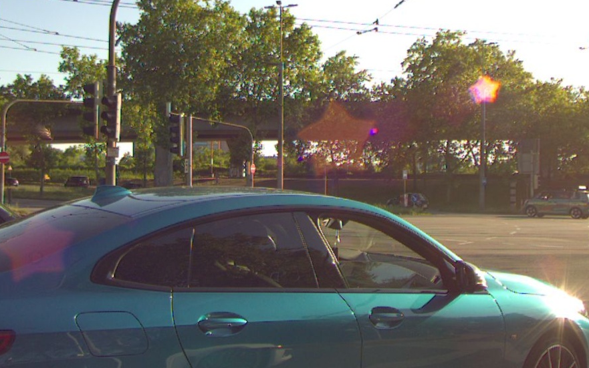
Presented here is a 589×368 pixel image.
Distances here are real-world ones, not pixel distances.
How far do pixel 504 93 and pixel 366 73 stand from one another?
16592 millimetres

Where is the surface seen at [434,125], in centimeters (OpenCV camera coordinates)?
(1423, -583, 7025)

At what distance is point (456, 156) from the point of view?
70.1 m

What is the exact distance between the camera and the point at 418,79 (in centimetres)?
7086

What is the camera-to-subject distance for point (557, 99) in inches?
2825

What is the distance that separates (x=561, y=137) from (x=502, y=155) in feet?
18.7

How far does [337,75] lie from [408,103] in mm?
8983

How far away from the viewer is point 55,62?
170 ft

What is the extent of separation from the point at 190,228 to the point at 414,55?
249 feet

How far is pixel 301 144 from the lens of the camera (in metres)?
79.1

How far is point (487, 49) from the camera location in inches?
2766

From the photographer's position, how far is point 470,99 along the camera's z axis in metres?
70.2

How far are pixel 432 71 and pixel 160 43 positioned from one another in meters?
35.4

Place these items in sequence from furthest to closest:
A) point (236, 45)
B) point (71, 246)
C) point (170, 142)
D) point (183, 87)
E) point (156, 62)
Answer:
point (236, 45), point (183, 87), point (156, 62), point (170, 142), point (71, 246)

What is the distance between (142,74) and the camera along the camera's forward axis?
4753 centimetres

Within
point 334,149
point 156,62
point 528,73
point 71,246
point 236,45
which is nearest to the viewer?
point 71,246

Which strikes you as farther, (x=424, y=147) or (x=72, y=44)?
(x=424, y=147)

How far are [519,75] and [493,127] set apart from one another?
6.84 m

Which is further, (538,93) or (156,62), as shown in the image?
(538,93)

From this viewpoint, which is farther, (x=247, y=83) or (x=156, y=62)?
(x=247, y=83)

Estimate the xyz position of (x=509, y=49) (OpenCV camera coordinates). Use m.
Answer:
(25.53, -15.54, 82.30)

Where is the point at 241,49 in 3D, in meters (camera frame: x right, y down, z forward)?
(-4.44, -10.54, 53.63)

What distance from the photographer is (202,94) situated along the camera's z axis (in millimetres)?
57468
